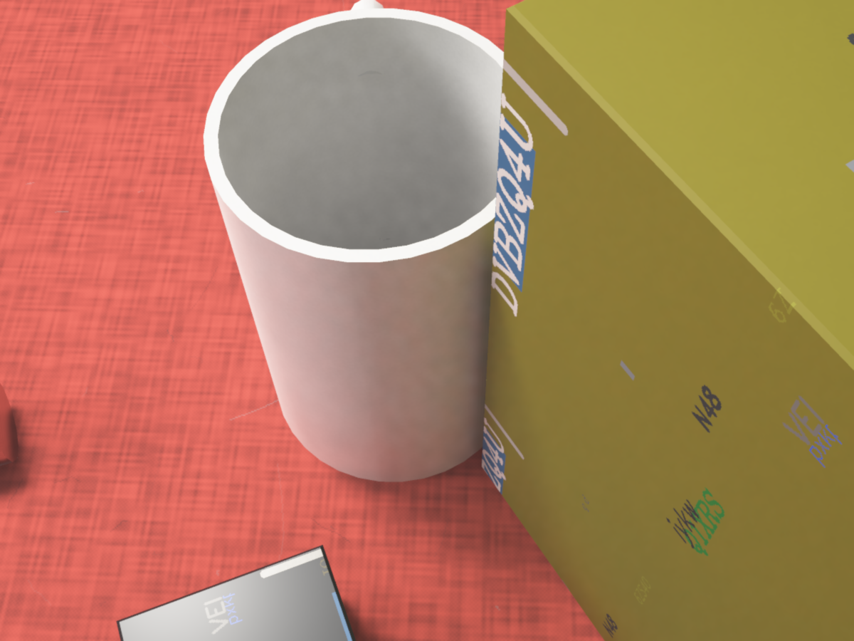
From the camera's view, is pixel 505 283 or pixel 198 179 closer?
pixel 505 283

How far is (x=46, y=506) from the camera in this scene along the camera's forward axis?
0.297 meters

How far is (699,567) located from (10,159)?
0.277 m

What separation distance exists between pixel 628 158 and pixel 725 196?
0.016 m

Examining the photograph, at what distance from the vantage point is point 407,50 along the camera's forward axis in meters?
0.250

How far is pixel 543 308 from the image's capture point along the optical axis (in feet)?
0.660

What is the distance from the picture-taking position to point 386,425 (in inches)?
10.55

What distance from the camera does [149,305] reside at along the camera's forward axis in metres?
0.331

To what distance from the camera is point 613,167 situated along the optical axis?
152 mm

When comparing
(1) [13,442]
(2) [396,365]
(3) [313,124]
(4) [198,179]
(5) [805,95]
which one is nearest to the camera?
(5) [805,95]

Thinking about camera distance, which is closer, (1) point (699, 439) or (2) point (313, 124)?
(1) point (699, 439)

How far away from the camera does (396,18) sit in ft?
0.795

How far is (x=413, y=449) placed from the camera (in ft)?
0.923

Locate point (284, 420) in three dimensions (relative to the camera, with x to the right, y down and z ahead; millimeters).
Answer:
(-42, 29, 309)

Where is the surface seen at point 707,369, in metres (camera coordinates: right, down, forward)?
(0.041, 0.007, 0.156)

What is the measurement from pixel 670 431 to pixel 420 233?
148 mm

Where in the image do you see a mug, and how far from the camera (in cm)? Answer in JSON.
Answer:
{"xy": [367, 176], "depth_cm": 29.0}

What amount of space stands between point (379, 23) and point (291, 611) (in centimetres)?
13.6
